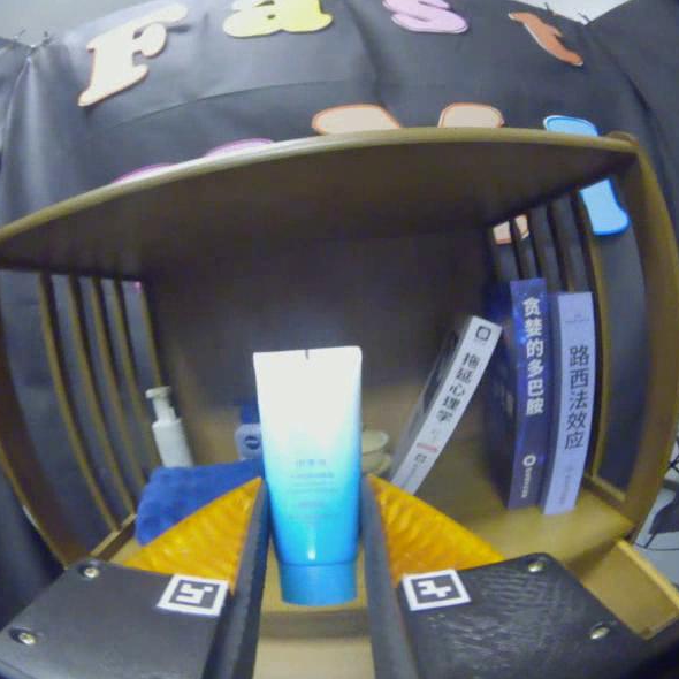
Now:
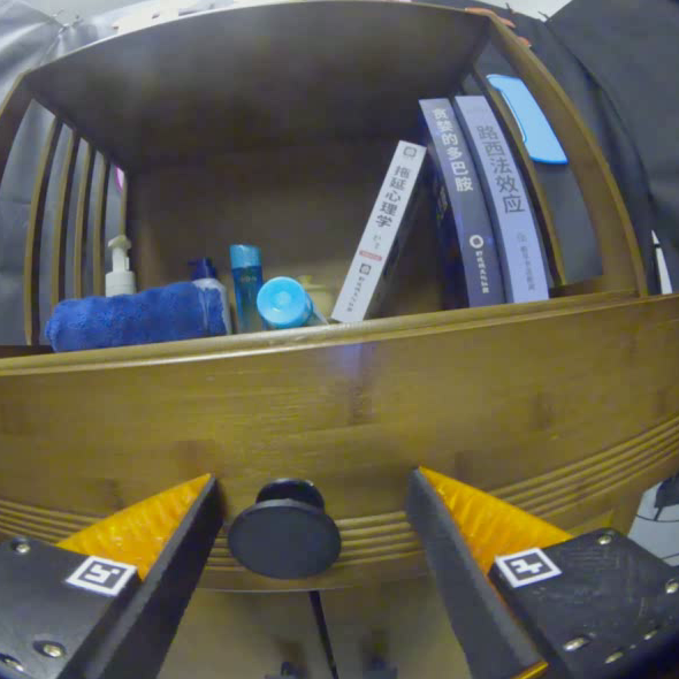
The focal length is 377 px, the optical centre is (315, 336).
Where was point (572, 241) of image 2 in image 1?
[614, 324]
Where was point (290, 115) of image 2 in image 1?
[334, 228]
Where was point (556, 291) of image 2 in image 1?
[584, 484]
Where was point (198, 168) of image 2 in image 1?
[225, 274]
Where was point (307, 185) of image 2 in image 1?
[352, 299]
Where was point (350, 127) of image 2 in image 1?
[402, 228]
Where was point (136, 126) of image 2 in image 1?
[144, 254]
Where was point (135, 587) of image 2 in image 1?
on the gripper
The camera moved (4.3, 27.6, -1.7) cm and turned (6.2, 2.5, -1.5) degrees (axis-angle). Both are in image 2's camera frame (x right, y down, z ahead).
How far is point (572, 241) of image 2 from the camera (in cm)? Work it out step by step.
Same point in image 1: (614, 324)
Lens distortion: too large to triangulate
Depth ≈ 61.7 cm
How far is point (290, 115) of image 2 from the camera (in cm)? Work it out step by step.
Same point in image 1: (334, 228)
Lens distortion: too large to triangulate
Depth ≈ 46.9 cm
